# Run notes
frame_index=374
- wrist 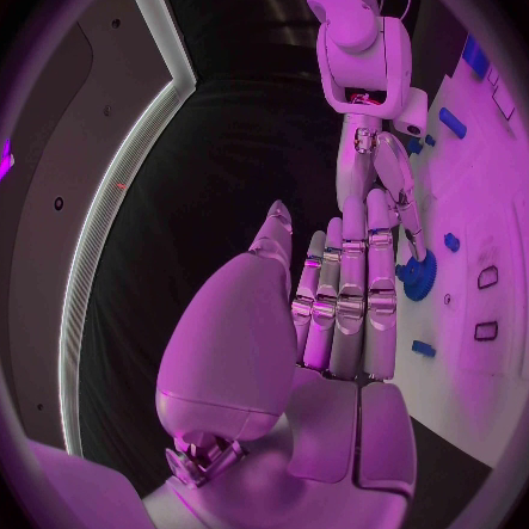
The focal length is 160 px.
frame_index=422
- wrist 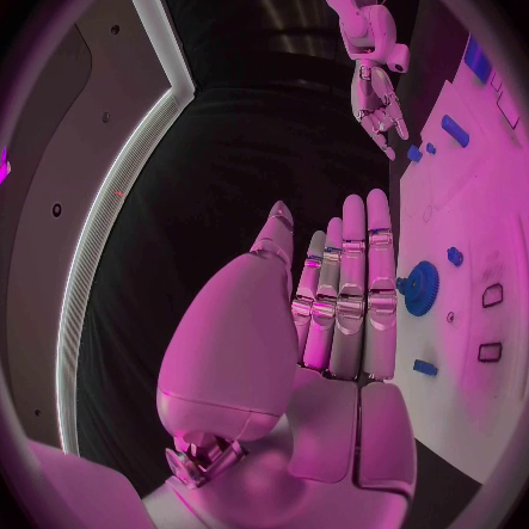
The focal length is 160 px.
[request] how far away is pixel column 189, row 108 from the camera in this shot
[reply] Approximately 110.2 cm
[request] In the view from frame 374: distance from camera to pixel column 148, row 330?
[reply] Approximately 62.6 cm
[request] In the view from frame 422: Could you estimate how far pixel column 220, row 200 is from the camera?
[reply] Approximately 70.5 cm
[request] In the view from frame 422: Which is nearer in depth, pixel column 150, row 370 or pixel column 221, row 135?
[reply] Pixel column 150, row 370
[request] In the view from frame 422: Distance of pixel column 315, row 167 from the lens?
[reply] Approximately 66.3 cm
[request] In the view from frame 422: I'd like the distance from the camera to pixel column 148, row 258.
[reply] Approximately 72.0 cm
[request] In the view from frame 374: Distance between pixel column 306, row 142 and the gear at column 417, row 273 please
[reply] Approximately 72.0 cm
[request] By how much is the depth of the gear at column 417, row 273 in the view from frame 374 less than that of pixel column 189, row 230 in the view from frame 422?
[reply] 54.9 cm
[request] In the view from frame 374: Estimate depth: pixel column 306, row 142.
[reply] Approximately 68.9 cm
